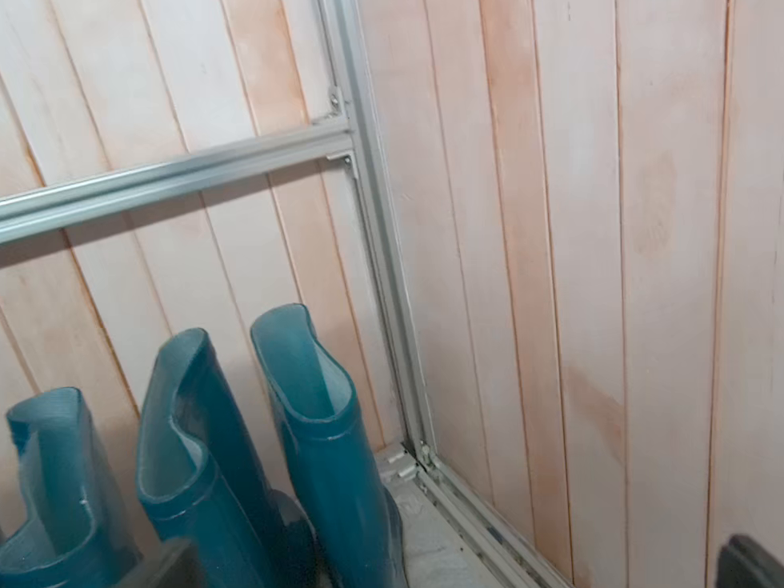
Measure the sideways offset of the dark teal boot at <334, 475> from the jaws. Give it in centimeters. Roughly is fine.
8 cm left
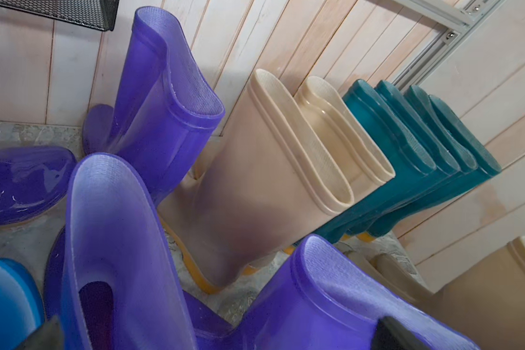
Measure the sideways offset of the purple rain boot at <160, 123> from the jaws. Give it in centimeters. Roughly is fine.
5 cm left
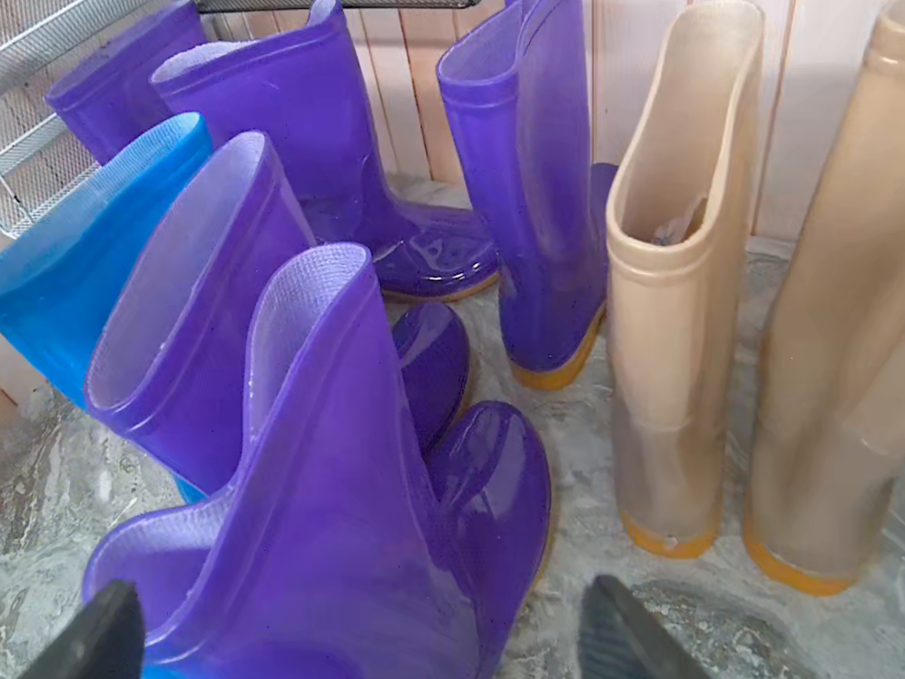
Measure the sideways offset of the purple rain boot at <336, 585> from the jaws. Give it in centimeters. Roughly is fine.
1 cm left
